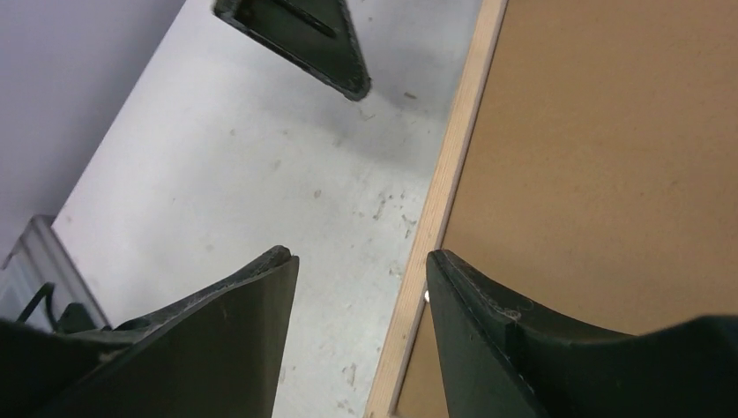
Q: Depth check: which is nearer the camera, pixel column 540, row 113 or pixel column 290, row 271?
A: pixel column 290, row 271
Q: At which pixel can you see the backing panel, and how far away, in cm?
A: column 614, row 156, 22.7cm
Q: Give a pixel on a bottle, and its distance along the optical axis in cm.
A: bottle not found
